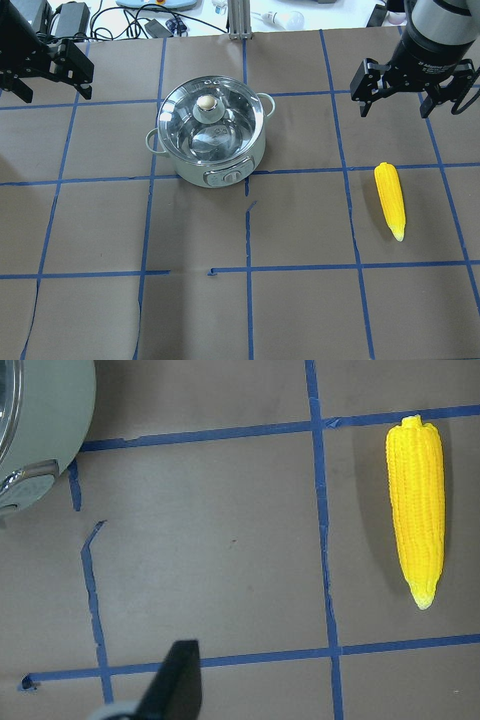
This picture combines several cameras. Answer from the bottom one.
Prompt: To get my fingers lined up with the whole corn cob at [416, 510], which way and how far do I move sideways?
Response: Right: 8.8 centimetres.

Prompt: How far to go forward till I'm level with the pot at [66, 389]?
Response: 21.8 centimetres.

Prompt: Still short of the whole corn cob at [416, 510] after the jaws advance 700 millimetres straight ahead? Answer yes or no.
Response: No.

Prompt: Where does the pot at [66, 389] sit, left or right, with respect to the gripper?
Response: Left.

